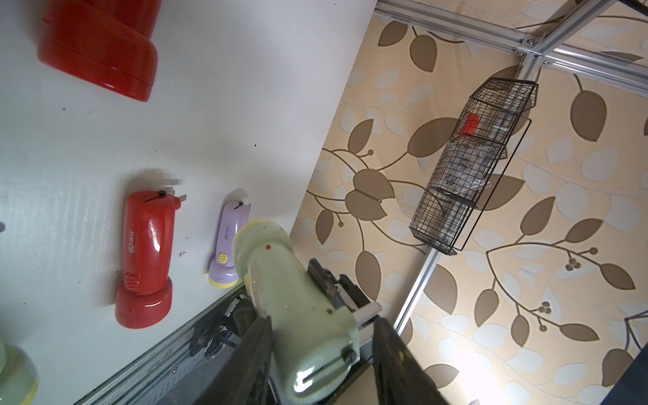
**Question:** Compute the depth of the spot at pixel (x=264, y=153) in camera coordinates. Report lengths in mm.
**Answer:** 368 mm.

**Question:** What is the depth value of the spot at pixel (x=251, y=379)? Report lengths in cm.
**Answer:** 7.0 cm.

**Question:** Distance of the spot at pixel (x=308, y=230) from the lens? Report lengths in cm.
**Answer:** 77.5 cm.

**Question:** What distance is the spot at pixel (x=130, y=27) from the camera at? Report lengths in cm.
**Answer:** 12.3 cm.

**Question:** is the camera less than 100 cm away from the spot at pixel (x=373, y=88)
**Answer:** Yep.

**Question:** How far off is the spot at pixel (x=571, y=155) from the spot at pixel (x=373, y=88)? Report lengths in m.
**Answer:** 0.531 m.

